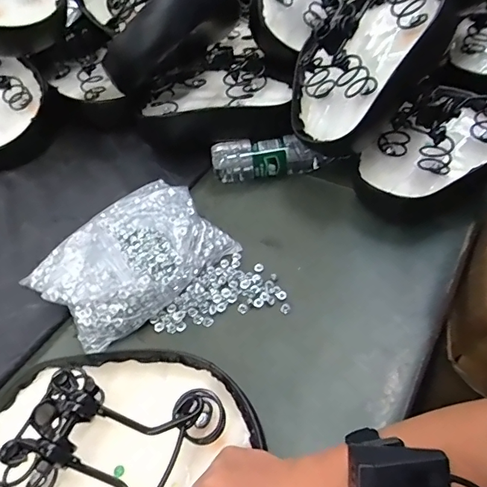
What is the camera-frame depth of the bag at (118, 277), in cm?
60.1
